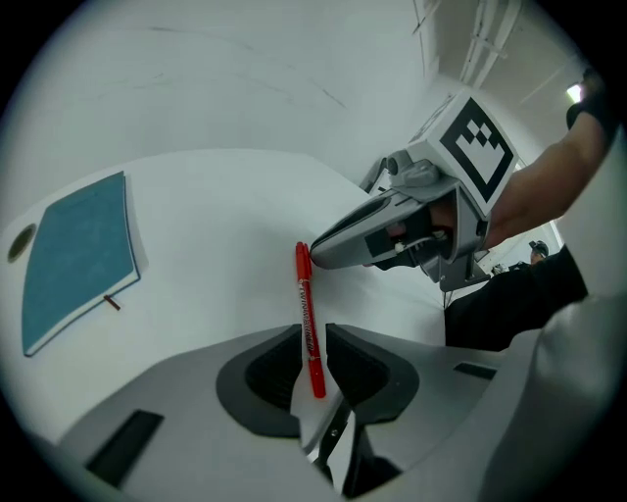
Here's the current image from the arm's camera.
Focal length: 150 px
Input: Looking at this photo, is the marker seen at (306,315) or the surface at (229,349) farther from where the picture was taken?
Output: the marker seen at (306,315)
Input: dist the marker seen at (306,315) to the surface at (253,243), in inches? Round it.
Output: about 3 in
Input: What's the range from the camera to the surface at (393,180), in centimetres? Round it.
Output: about 13 cm
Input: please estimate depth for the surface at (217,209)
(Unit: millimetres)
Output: about 156 mm
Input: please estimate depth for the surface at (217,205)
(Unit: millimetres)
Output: about 159 mm
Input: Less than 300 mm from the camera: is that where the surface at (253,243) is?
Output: yes
